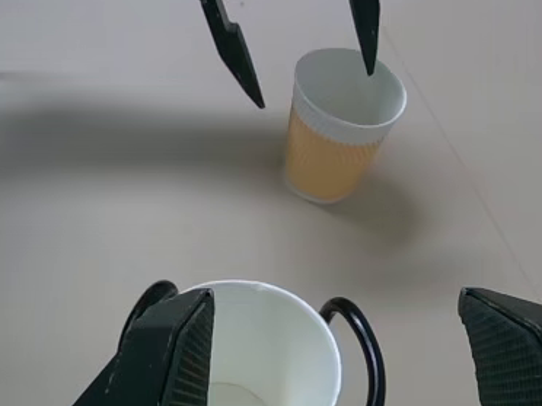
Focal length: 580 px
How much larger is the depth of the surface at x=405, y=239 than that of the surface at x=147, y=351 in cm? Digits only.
33.1
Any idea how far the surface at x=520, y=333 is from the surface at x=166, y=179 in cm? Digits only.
33.8
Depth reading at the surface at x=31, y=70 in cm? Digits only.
43.8
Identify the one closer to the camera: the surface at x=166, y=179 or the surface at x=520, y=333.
surface at x=520, y=333
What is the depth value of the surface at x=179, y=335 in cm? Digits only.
7.8
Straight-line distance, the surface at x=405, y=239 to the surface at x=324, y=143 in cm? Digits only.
9.5
